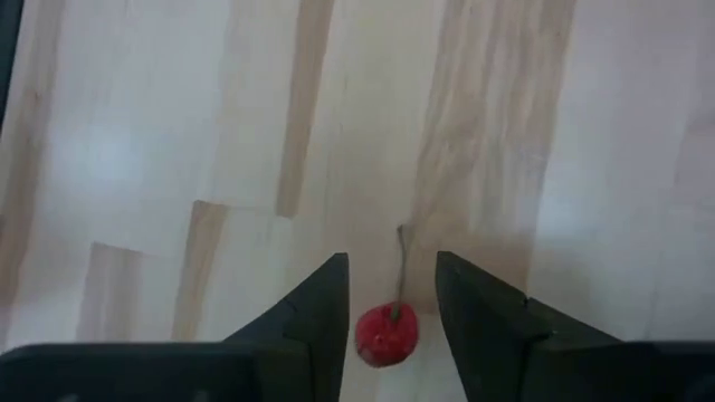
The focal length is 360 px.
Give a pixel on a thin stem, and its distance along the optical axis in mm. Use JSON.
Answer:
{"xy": [402, 266], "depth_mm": 134}

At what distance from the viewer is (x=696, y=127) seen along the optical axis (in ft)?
0.404

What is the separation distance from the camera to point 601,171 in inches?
4.98

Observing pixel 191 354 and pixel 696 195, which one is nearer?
pixel 191 354

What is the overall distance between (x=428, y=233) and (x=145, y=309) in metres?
0.117

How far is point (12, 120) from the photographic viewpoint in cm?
15.5

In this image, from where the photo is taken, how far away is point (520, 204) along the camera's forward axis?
0.425 feet

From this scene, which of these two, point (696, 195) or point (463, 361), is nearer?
point (463, 361)

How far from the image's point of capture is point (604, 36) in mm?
127

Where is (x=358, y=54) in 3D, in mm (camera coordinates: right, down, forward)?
(0, -56, 138)

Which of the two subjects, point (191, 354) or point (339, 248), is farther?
point (339, 248)

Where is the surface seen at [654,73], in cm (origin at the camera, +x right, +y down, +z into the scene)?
(10.3, -4.5, 12.5)

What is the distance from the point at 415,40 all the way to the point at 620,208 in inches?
3.73

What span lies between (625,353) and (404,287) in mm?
96

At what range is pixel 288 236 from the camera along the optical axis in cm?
13.9

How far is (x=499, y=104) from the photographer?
5.17 inches

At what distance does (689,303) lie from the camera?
0.122 meters

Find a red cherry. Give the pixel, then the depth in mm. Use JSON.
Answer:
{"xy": [387, 333], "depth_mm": 116}

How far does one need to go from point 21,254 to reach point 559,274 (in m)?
0.216
